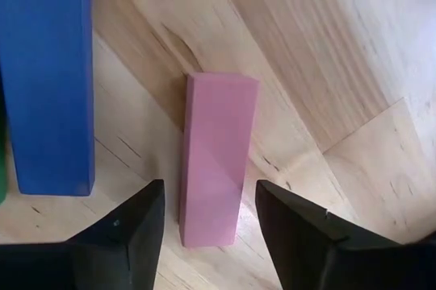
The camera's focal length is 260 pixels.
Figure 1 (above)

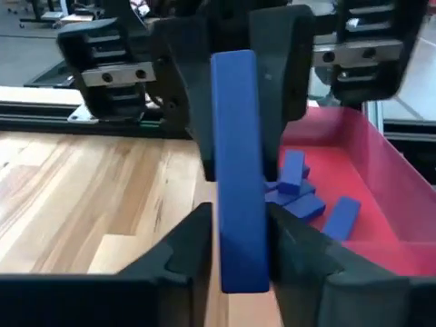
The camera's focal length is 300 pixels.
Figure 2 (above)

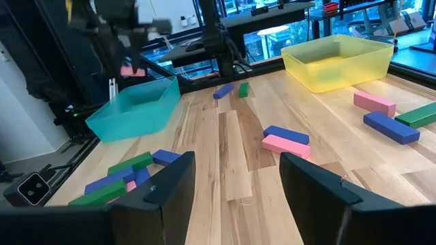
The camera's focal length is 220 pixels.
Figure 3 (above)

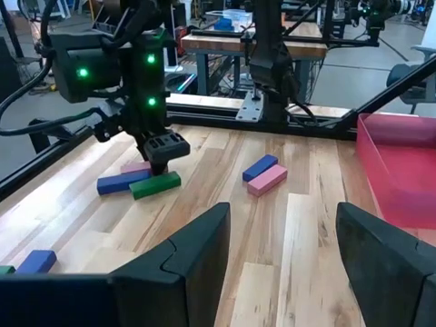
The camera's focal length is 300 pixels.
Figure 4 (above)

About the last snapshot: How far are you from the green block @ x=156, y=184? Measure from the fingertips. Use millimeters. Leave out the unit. 376
